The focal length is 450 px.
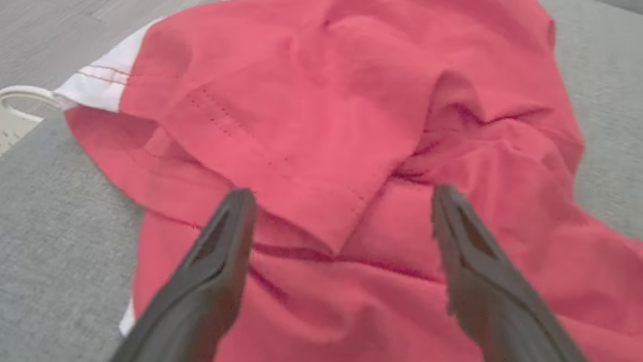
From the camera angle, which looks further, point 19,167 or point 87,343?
point 19,167

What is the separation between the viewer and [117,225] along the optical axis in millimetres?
163

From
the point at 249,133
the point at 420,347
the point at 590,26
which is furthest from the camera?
the point at 590,26

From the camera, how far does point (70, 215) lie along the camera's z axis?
16.6 centimetres

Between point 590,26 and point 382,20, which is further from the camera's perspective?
point 590,26

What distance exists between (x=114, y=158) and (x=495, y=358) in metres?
0.150

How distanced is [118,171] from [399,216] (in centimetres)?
10.4

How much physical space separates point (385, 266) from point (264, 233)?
36 millimetres

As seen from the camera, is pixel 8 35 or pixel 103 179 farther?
pixel 8 35

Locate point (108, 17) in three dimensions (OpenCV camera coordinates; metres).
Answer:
(-0.402, -0.309, 0.846)

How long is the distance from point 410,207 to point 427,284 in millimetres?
23

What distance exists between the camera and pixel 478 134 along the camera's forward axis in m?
0.153

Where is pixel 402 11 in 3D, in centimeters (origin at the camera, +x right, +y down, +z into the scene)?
(3.5, -7.4, 19.2)

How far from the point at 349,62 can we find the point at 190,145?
6.4cm

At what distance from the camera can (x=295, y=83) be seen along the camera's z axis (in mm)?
157

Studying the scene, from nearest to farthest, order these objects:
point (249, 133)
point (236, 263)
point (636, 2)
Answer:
point (236, 263), point (249, 133), point (636, 2)

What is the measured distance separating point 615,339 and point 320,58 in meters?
0.129

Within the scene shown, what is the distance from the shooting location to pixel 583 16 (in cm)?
28.2

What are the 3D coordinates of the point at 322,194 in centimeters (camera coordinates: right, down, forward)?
(0.0, 0.4, 12.8)

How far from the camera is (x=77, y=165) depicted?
183 millimetres

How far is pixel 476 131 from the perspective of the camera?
15.4cm

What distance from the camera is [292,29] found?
17.4 centimetres

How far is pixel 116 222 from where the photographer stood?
0.538ft
